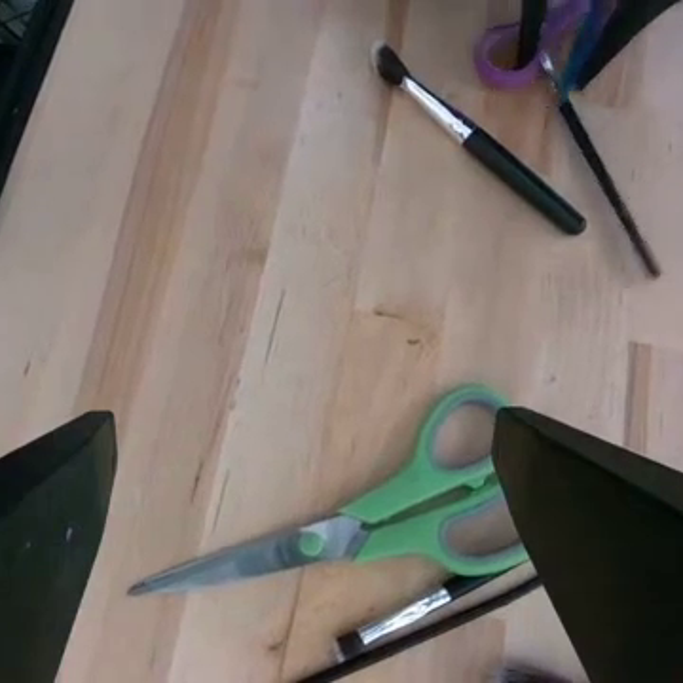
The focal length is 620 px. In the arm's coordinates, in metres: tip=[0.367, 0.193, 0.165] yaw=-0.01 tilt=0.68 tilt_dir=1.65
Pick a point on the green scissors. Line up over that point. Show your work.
Green scissors: pixel (355, 537)
Where the gripper would land: (315, 499)
Gap right in the picture: about 0.016 m
Gap up in the picture: about -0.016 m
Picture right, in the arm's axes = (cos(yaw), sin(yaw)) = (cos(-0.01), sin(-0.01)) = (1.000, -0.010)
Picture up, in the arm's axes = (-sin(yaw), cos(yaw)) = (0.010, 1.000)
Move = gap right * picture right + gap up * picture up = 0.016 * (1.000, -0.010) + (-0.016) * (0.010, 1.000) = (0.016, -0.016) m
New position = tip + move = (0.367, 0.193) + (0.016, -0.016) = (0.383, 0.177) m
Length of the move = sqrt(0.016^2 + (-0.016)^2) = 0.023 m
Lined up before the move (within 0.02 m)? 0.023 >= 0.02, so no
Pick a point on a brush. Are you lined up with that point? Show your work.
Brush: pixel (479, 143)
Where the gripper would land: (315, 499)
Gap right in the picture: about 0.086 m
Gap up in the picture: about 0.171 m
Picture right, in the arm's axes = (cos(yaw), sin(yaw)) = (cos(-0.01), sin(-0.01)) = (1.000, -0.010)
Picture up, in the arm's axes = (-sin(yaw), cos(yaw)) = (0.010, 1.000)
Move = gap right * picture right + gap up * picture up = 0.086 * (1.000, -0.010) + 0.171 * (0.010, 1.000) = (0.088, 0.170) m
New position = tip + move = (0.367, 0.193) + (0.088, 0.170) = (0.455, 0.363) m
Length of the move = sqrt(0.088^2 + 0.170^2) = 0.191 m
Lined up (within 0.02 m)? 0.191 >= 0.02, so no
